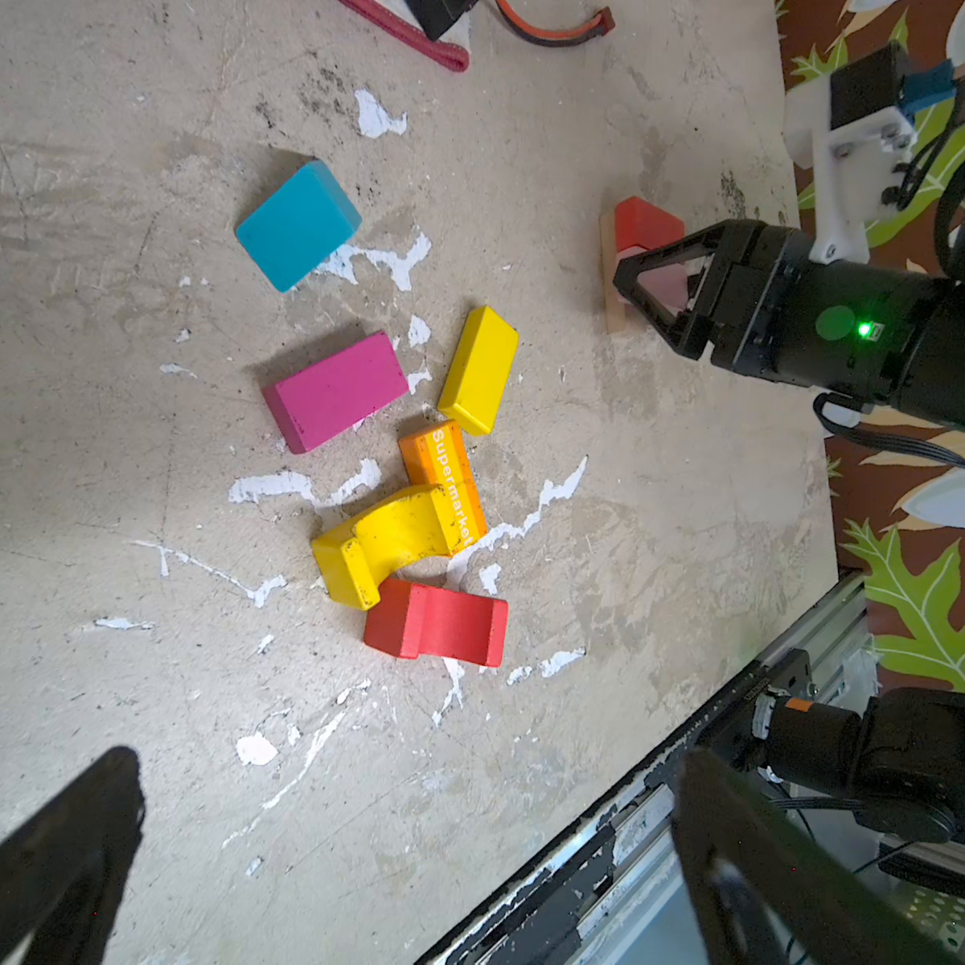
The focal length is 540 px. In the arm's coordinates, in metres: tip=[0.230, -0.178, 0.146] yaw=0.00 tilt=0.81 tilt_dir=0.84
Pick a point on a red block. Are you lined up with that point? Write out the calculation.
Red block: pixel (424, 621)
Where the gripper would land if lowered vertically: (193, 652)
Offset right in the image ≈ 0.089 m
Offset up in the image ≈ 0.007 m
Image right, in the arm's axes = (cos(yaw), sin(yaw)) = (cos(0.00), sin(0.00)) = (1.000, 0.000)
Image up, in the arm's axes = (-sin(yaw), cos(yaw)) = (0.000, 1.000)
Move = offset right × image right + offset up × image up = 0.089 × (1.000, 0.000) + 0.007 × (0.000, 1.000) = (0.089, 0.007) m
Goal = tip + move = (0.230, -0.178) + (0.089, 0.007) = (0.319, -0.171) m
Length of the move = √(0.089² + 0.007²) = 0.089 m
Lined up (within 0.02 m)? 0.089 ≥ 0.02, so no
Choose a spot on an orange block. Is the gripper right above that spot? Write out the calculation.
Orange block: pixel (435, 453)
Where the gripper would land if lowered vertically: (193, 652)
Offset right in the image ≈ 0.105 m
Offset up in the image ≈ 0.079 m
Image right, in the arm's axes = (cos(yaw), sin(yaw)) = (cos(0.00), sin(0.00)) = (1.000, 0.000)
Image up, in the arm's axes = (-sin(yaw), cos(yaw)) = (0.000, 1.000)
Move = offset right × image right + offset up × image up = 0.105 × (1.000, 0.000) + 0.079 × (0.000, 1.000) = (0.105, 0.079) m
Goal = tip + move = (0.230, -0.178) + (0.105, 0.079) = (0.335, -0.099) m
Length of the move = √(0.105² + 0.079²) = 0.131 m
Lined up (within 0.02 m)? 0.131 ≥ 0.02, so no
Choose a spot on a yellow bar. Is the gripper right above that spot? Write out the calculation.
Yellow bar: pixel (488, 343)
Where the gripper would land if lowered vertically: (193, 652)
Offset right in the image ≈ 0.138 m
Offset up in the image ≈ 0.136 m
Image right, in the arm's axes = (cos(yaw), sin(yaw)) = (cos(0.00), sin(0.00)) = (1.000, 0.000)
Image up, in the arm's axes = (-sin(yaw), cos(yaw)) = (0.000, 1.000)
Move = offset right × image right + offset up × image up = 0.138 × (1.000, 0.000) + 0.136 × (0.000, 1.000) = (0.138, 0.136) m
Goal = tip + move = (0.230, -0.178) + (0.138, 0.136) = (0.368, -0.042) m
Length of the move = √(0.138² + 0.136²) = 0.194 m
Lined up (within 0.02 m)? 0.194 ≥ 0.02, so no
